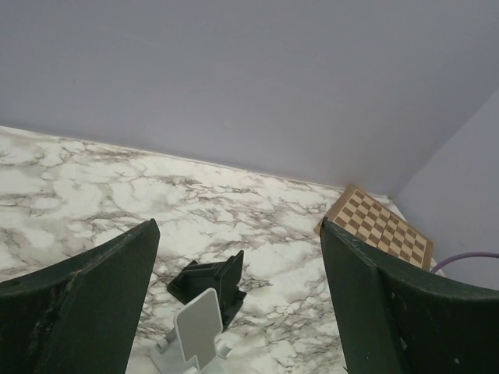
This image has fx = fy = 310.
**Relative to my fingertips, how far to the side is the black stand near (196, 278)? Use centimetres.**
7.8 centimetres to the left.

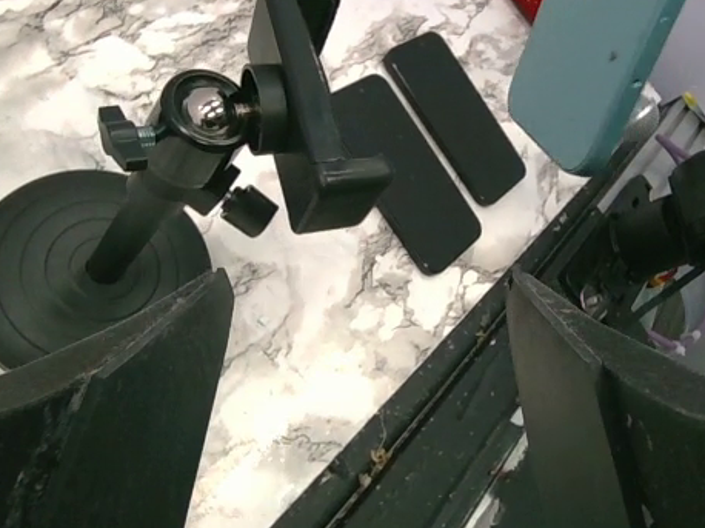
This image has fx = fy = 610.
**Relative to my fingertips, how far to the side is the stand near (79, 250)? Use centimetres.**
14.4 centimetres to the left.

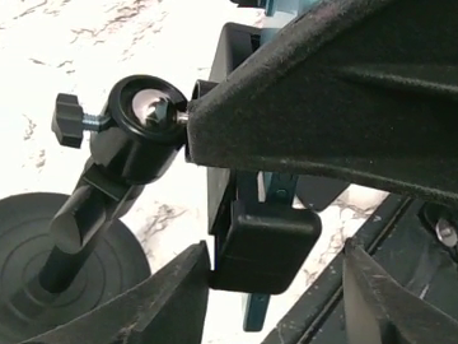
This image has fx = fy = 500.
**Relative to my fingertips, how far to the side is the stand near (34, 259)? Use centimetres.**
13.6 centimetres to the left.

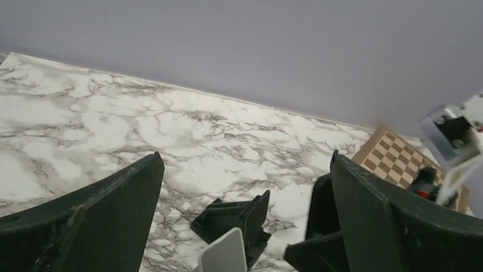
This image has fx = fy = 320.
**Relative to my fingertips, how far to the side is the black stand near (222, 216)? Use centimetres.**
4.9 centimetres to the left.

